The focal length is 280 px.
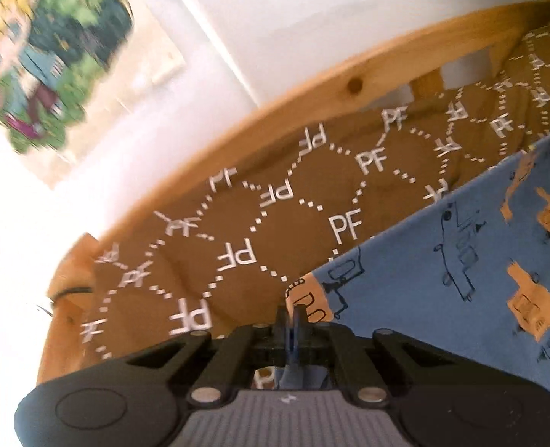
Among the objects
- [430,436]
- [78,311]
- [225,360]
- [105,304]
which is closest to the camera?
[430,436]

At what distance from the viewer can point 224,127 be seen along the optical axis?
363mm

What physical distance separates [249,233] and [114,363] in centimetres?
19.0

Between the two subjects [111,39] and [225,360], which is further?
[111,39]

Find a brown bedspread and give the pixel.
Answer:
[249,223]

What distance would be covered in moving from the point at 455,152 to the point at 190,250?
0.297m

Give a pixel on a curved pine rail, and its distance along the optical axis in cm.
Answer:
(325, 94), 30.3 cm

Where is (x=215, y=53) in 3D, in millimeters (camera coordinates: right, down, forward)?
(-78, -217, 308)

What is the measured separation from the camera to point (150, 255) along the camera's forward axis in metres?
0.231

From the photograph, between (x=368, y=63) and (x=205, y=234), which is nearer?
(x=205, y=234)

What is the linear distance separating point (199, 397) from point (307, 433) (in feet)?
0.087

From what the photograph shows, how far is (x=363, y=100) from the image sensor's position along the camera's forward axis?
309mm

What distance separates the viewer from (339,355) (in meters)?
0.075

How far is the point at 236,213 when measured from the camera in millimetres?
264

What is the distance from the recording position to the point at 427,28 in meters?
0.271

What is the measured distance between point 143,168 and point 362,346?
37.6 cm

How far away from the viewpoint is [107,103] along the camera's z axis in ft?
0.997

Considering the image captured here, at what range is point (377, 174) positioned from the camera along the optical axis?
0.270 metres

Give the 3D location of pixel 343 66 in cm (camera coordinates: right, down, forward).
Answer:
(7.8, -18.8, 29.2)
